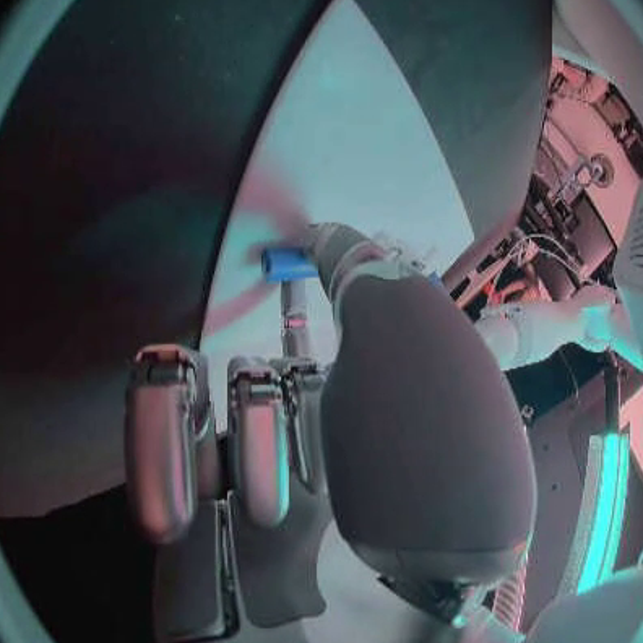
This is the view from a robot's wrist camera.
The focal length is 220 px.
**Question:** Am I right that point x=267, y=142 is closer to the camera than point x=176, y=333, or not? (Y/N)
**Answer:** Y.

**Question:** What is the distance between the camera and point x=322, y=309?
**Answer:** Roughly 210mm.

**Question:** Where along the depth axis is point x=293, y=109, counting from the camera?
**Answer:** Roughly 66mm.

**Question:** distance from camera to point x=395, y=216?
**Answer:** Roughly 152mm.

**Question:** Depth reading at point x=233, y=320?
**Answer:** Roughly 139mm.

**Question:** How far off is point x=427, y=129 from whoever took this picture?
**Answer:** Roughly 100mm.

